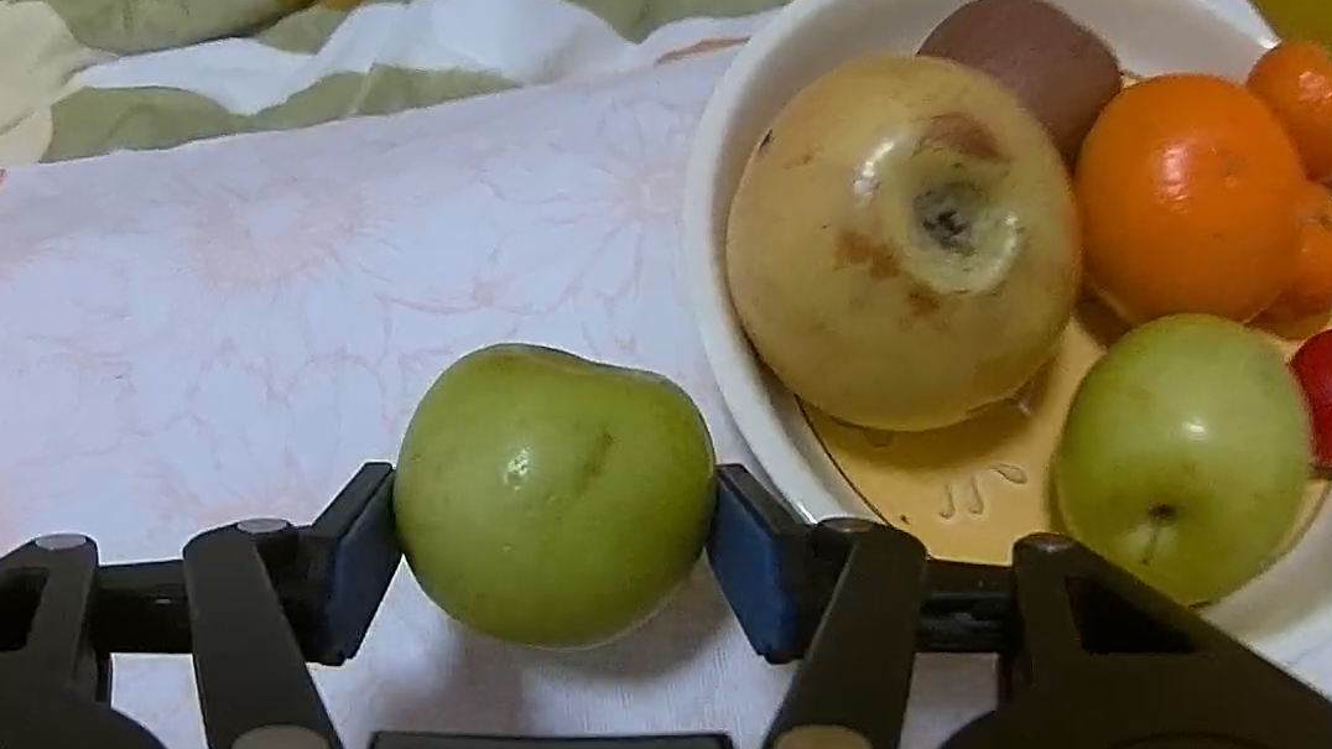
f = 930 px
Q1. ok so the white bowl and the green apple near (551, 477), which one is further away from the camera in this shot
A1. the white bowl

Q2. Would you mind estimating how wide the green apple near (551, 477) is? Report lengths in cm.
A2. 4.5 cm

